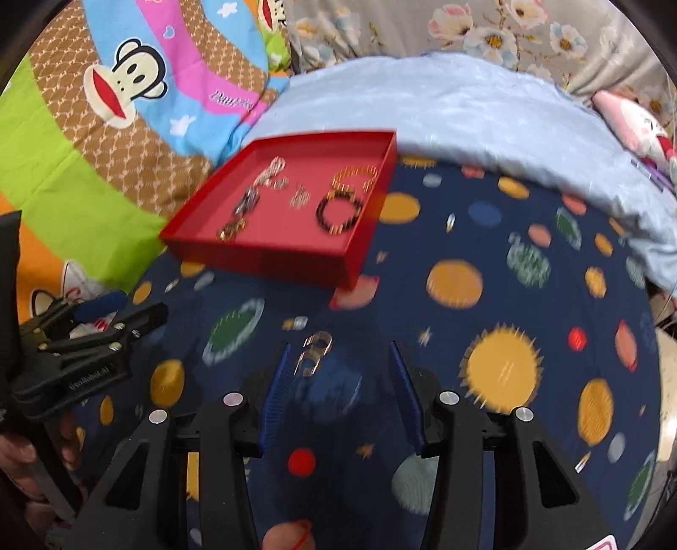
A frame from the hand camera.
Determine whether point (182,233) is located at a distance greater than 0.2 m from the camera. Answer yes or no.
yes

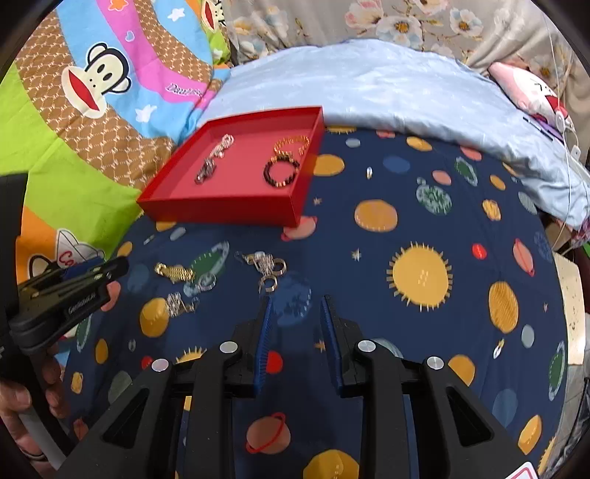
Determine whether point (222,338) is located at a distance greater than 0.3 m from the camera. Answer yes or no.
no

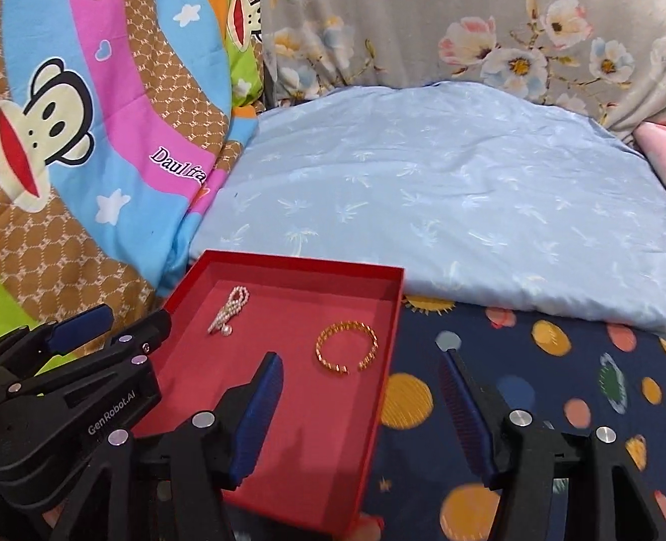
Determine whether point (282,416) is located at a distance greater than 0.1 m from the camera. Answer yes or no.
yes

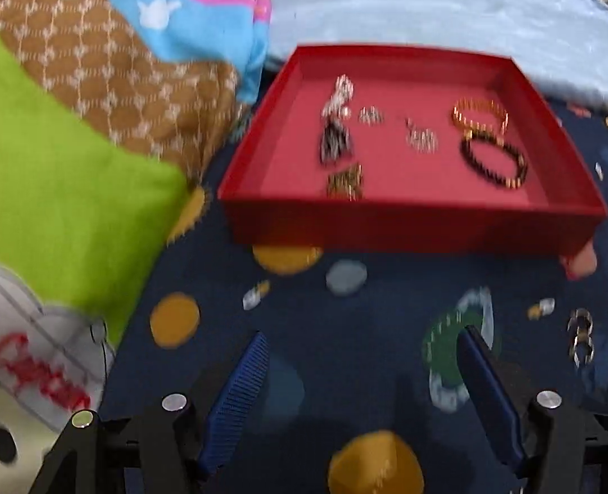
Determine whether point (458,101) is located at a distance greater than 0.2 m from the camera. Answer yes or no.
yes

